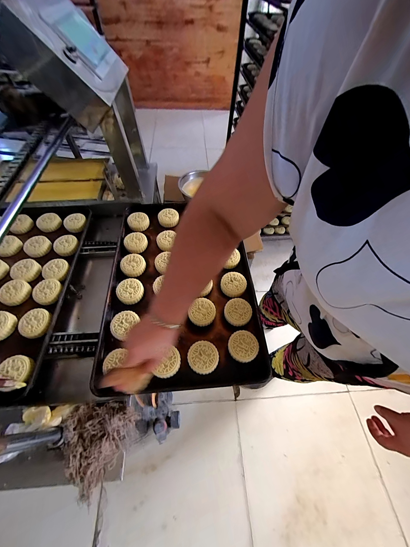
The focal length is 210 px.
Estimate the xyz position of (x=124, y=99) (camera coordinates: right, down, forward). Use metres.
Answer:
(-0.283, -0.610, 0.726)

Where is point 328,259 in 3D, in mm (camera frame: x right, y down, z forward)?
(139, -16, 234)

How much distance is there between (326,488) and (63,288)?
1291mm

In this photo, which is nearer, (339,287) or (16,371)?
(339,287)

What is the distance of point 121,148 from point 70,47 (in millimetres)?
238

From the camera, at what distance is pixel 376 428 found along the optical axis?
16.88 inches

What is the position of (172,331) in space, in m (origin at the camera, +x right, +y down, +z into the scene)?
(-0.057, 0.101, 0.362)

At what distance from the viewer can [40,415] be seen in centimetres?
43.3

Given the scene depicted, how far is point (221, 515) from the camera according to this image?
32.49 inches

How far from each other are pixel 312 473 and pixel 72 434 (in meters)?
1.043

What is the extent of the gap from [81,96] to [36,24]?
32.4cm

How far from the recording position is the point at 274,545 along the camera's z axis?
784 mm

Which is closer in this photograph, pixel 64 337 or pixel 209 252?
pixel 209 252

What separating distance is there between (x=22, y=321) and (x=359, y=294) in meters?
0.696

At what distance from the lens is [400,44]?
12.4cm

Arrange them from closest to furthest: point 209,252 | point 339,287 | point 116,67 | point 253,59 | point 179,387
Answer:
point 339,287 < point 209,252 < point 179,387 < point 116,67 < point 253,59

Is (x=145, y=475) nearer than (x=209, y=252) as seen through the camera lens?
No

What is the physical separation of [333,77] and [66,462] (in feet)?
2.197

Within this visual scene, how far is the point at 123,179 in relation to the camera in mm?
810

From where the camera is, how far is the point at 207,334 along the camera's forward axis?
1.741 feet

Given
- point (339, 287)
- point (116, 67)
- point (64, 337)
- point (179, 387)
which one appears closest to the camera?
point (339, 287)

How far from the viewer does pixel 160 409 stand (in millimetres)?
709

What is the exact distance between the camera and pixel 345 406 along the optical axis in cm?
102.1
